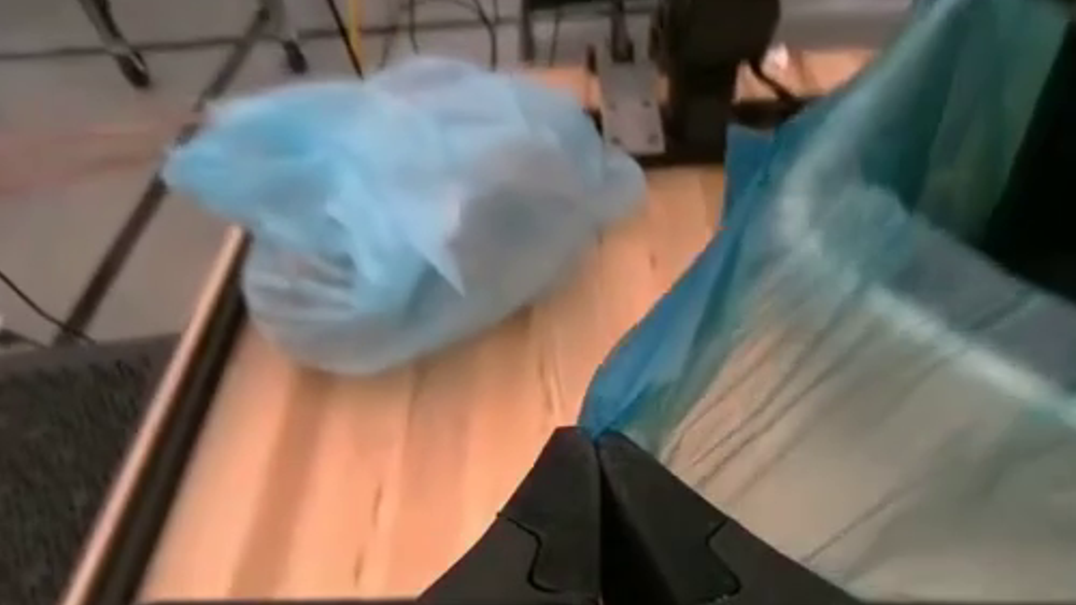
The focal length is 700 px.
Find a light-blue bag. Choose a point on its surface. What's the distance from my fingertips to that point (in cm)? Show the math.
Where the fingertips would meet: pixel (603, 467), depth ≈ 11.0 cm
Light-blue bag: pixel (427, 184), depth ≈ 42.6 cm
Ahead = object depth - fingertip depth = 42.6 - 11.0 = 31.6 cm
Right of the fingertips ≈ -7.8 cm
Down from the fingertips ≈ -11.8 cm
Total distance = sqrt(ahead^2 + right^2 + down^2) = sqrt(31.6^2 + (-7.8)^2 + (-11.8)^2) = 34.6 cm
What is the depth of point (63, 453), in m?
0.707
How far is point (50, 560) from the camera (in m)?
0.627
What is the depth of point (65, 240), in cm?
194.9
